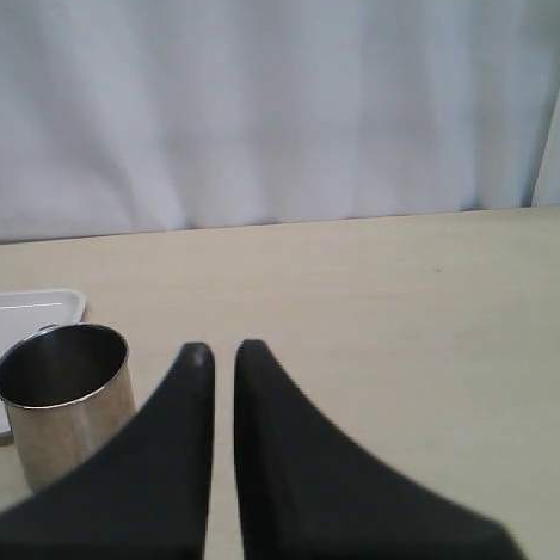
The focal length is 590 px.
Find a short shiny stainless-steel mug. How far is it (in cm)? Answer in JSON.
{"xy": [63, 381], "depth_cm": 40.9}
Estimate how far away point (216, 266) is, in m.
0.628
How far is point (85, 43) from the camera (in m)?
0.628
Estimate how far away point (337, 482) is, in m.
0.067
